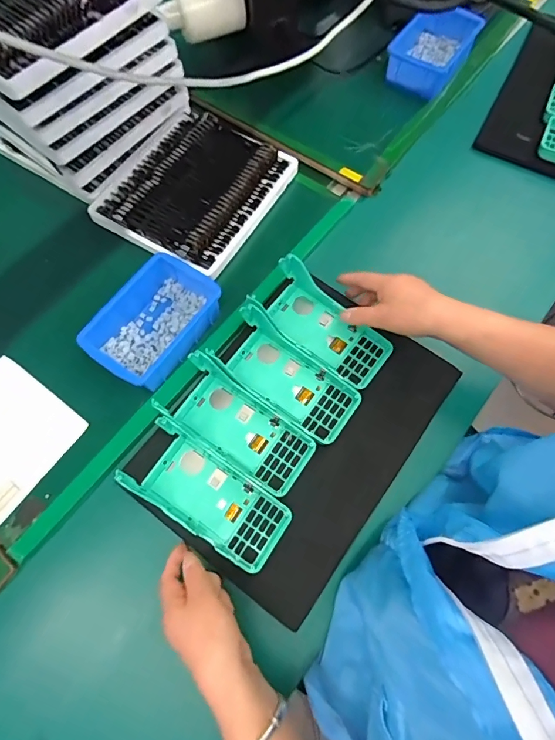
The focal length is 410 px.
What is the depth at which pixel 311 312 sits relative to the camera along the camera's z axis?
20.68 inches

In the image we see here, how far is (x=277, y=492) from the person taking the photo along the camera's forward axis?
1.438 ft

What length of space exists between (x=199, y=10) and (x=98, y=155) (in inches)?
10.58

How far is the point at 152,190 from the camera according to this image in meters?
0.556

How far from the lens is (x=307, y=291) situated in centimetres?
52.9

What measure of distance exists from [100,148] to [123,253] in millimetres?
136

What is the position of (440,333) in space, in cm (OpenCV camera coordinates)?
(17.0, -3.8, 43.1)

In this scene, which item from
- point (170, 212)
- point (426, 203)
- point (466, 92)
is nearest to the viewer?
point (170, 212)

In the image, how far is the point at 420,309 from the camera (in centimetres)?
42.6

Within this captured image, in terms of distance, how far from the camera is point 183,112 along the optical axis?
619mm

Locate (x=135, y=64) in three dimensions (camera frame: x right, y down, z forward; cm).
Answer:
(-18.2, -39.3, 53.2)

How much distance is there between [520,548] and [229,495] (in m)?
0.302

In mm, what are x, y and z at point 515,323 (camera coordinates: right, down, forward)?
(234, -46, 407)

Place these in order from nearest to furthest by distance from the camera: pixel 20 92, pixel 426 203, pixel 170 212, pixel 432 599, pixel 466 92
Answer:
pixel 432 599 → pixel 20 92 → pixel 170 212 → pixel 466 92 → pixel 426 203

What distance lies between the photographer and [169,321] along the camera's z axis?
0.508 m

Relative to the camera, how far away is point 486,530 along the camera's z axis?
259 millimetres

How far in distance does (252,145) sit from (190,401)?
0.377 meters

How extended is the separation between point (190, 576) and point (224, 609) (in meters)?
0.046

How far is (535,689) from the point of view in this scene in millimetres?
184

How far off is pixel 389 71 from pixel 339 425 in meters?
0.555

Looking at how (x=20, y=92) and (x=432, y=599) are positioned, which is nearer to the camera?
(x=432, y=599)

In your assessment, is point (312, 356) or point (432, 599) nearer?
point (432, 599)

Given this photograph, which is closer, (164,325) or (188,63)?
(164,325)
